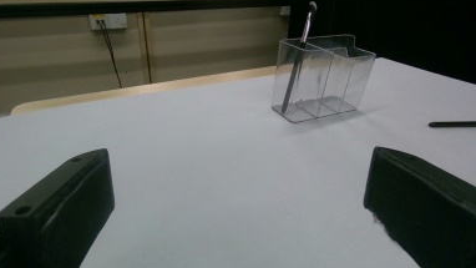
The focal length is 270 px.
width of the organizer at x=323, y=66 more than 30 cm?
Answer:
no
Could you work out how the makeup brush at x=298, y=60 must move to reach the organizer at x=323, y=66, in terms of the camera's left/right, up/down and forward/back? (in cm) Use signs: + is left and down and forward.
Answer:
[-3.2, 0.7, 0.2]
